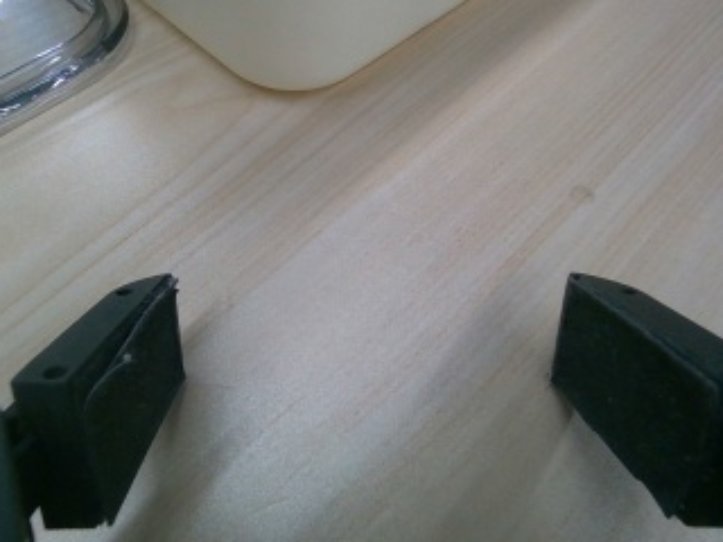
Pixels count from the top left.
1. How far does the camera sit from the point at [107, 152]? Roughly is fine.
The camera is 0.13 metres from the point at [107, 152].
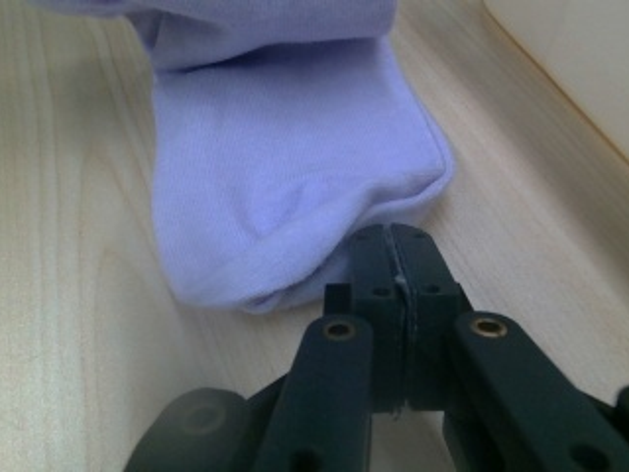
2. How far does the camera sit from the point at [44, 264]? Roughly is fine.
The camera is 0.13 metres from the point at [44, 264].
